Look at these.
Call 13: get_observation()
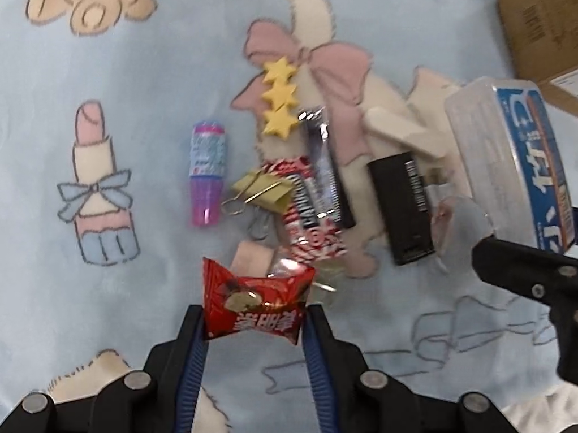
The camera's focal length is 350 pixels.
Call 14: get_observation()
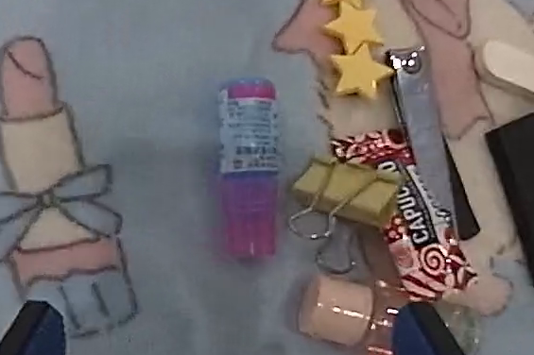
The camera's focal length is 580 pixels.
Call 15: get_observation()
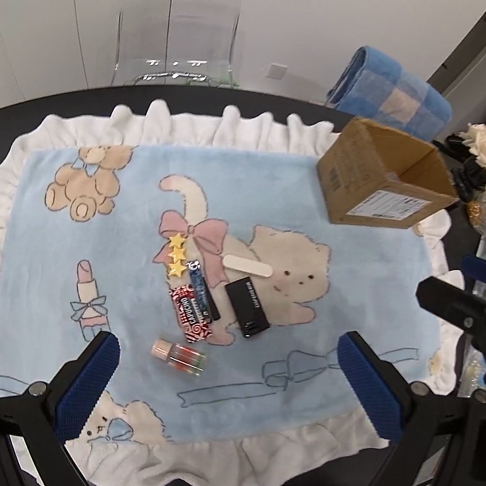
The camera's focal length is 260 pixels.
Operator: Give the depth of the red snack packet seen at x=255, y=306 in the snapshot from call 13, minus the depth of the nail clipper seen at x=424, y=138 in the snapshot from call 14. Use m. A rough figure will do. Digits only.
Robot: -0.08
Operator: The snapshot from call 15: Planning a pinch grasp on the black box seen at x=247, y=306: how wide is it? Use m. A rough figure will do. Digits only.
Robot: 0.03
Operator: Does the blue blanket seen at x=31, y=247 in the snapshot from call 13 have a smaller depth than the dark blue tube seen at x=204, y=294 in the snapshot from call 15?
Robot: yes
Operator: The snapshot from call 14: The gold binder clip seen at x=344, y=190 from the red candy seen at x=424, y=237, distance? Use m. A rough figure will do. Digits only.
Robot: 0.03
